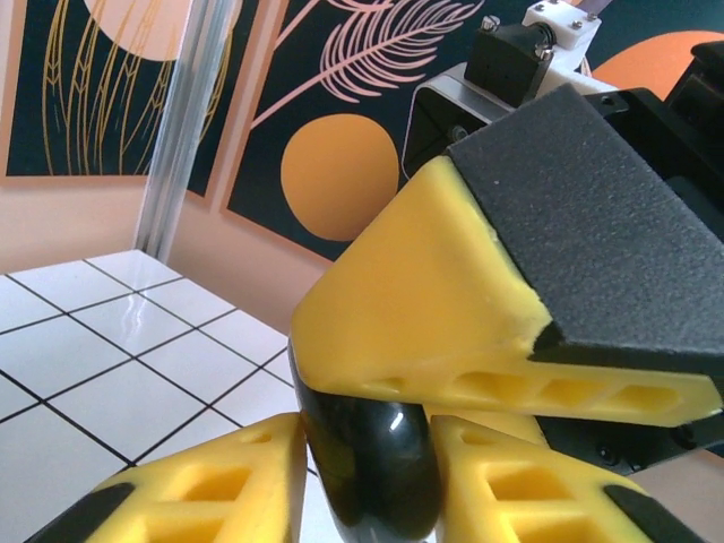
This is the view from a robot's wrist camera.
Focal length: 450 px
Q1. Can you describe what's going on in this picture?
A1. Yellow gripper fingers at the bottom are closed around a shiny, dark, rounded object, and another yellow and black robotic gripper reaches in from the right to the same object. Below is a white surface with a grid of dark lines. Behind it, a pale peach wall carries dark panels decorated with plants and round shapes.

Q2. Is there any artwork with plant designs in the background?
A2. Yes, on the wall panels.

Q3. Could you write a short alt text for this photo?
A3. Yellow robotic grippers meet around a glossy dark object above a white tiled surface.

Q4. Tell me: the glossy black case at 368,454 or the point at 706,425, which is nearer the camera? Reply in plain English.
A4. The glossy black case at 368,454 is closer to the camera.

